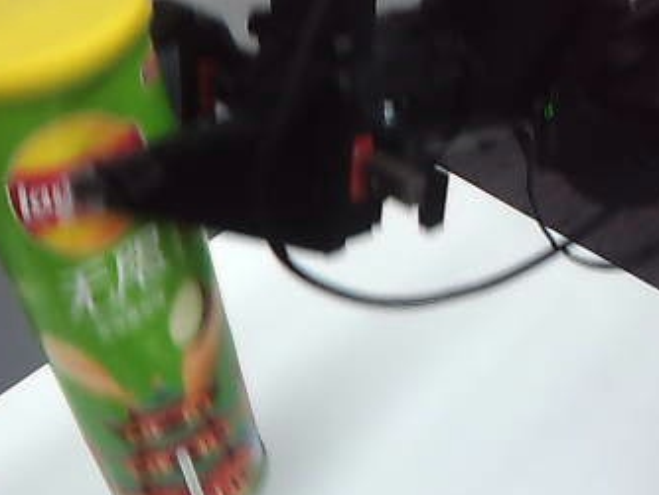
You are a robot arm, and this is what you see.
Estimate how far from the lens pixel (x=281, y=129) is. about 261mm
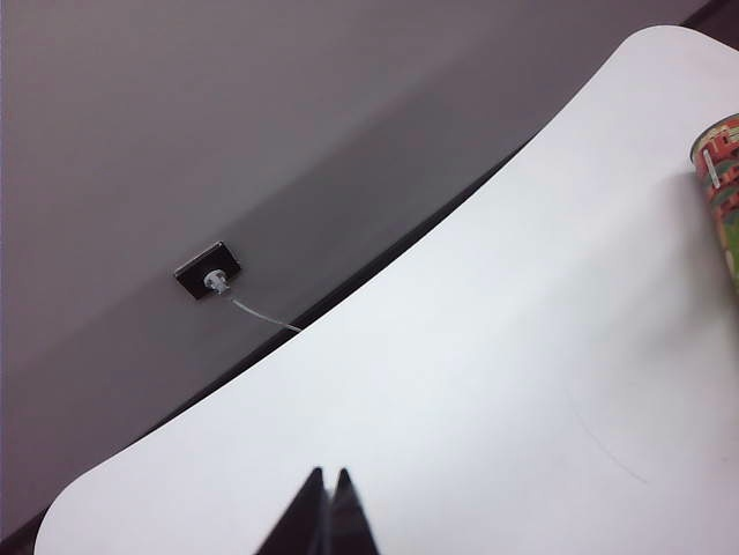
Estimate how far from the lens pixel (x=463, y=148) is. about 1038mm
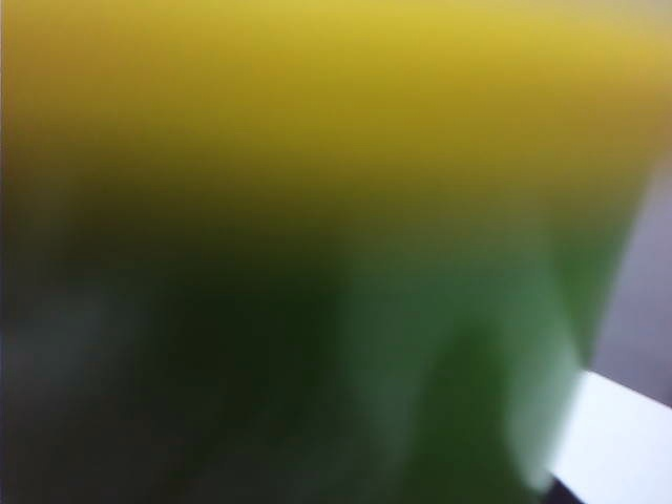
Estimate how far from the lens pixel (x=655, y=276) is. about 583mm
